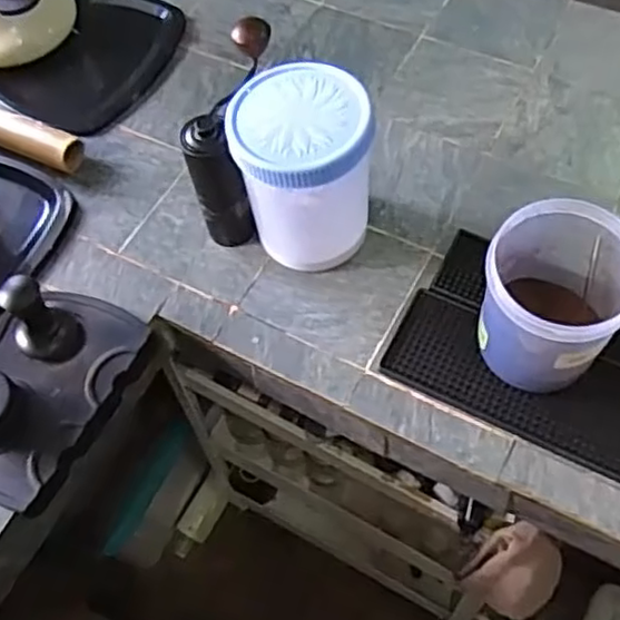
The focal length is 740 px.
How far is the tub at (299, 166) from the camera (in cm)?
72.0
